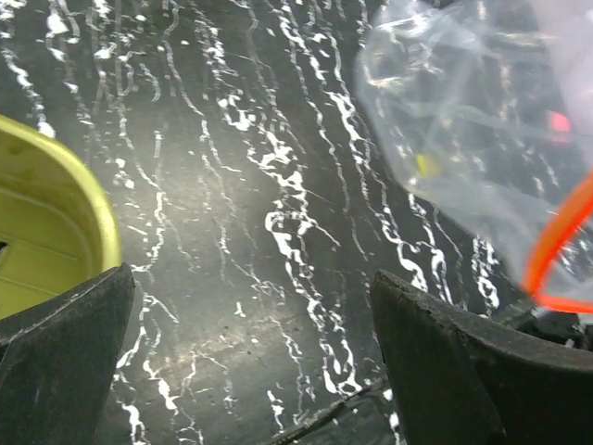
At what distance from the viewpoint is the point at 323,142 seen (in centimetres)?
46.4

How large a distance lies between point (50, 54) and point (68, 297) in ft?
1.132

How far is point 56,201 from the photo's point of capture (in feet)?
0.975

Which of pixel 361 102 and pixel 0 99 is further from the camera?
pixel 361 102

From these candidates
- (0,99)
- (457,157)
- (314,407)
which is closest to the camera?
(0,99)

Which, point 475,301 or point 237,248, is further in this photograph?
point 475,301

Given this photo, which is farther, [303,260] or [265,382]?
[303,260]

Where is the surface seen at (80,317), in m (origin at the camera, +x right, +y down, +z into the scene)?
(-0.057, 0.025, 0.100)

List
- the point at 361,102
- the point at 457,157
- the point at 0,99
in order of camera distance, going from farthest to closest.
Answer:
the point at 457,157 > the point at 361,102 > the point at 0,99

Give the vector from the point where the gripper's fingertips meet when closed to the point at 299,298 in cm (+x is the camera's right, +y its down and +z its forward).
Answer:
(2.0, 6.0, 27.9)

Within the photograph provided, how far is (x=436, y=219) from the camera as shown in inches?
20.51

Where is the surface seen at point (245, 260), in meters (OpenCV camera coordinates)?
(-0.053, 0.038, 0.406)

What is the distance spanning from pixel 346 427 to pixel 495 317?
0.250 meters

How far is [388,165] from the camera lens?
499mm

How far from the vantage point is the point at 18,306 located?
0.296 meters

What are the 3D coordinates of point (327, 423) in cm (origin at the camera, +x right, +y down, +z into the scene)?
(3.2, 21.2, 42.4)

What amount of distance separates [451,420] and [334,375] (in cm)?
36.5

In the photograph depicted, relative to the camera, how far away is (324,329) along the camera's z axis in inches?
17.12

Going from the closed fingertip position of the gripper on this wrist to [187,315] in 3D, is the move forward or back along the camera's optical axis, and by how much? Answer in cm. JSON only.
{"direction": "forward", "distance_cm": 22.6}

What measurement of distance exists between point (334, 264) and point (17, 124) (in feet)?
1.091

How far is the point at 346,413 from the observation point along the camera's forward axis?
0.435m

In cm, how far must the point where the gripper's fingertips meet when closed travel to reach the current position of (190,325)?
25.4

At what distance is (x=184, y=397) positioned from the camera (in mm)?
364

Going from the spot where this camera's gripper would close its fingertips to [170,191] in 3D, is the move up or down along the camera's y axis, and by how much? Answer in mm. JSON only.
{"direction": "up", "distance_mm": 50}

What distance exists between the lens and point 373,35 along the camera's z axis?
0.516 m

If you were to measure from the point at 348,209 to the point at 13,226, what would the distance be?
333 millimetres
